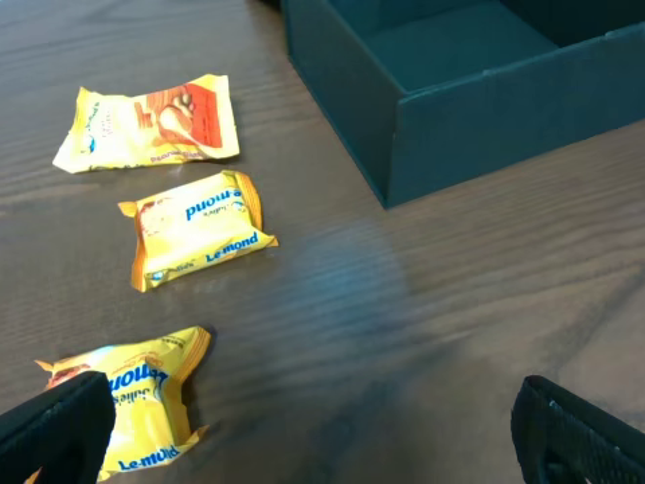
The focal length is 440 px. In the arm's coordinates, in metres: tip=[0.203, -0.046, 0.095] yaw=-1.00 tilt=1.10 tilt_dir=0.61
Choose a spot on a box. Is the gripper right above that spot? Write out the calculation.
Box: at (460, 85)
Where the gripper would land: (326, 479)
Gap right in the image ≈ 0.070 m
Gap up in the image ≈ 0.151 m
Image right, in the arm's axes = (cos(yaw), sin(yaw)) = (cos(-1.00), sin(-1.00)) = (0.540, -0.841)
Image up, in the arm's axes = (-sin(yaw), cos(yaw)) = (0.841, 0.540)
Move = gap right × image right + gap up × image up = 0.070 × (0.540, -0.841) + 0.151 × (0.841, 0.540) = (0.165, 0.023) m
New position = tip + move = (0.203, -0.046) + (0.165, 0.023) = (0.368, -0.023) m
Distance to move = √(0.165² + 0.023²) = 0.167 m
Lined up (within 0.02 m)? 0.167 ≥ 0.02, so no
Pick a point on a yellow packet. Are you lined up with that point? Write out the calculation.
Yellow packet: at (167, 127)
Where the gripper would land: (326, 479)
Gap right in the image ≈ -0.097 m
Gap up in the image ≈ 0.198 m
Image right, in the arm's axes = (cos(yaw), sin(yaw)) = (cos(-1.00), sin(-1.00)) = (0.540, -0.841)
Image up, in the arm's axes = (-sin(yaw), cos(yaw)) = (0.841, 0.540)
Move = gap right × image right + gap up × image up = -0.097 × (0.540, -0.841) + 0.198 × (0.841, 0.540) = (0.114, 0.188) m
New position = tip + move = (0.203, -0.046) + (0.114, 0.188) = (0.317, 0.142) m
Distance to move = √(0.114² + 0.188²) = 0.220 m
Lined up (within 0.02 m)? 0.220 ≥ 0.02, so no
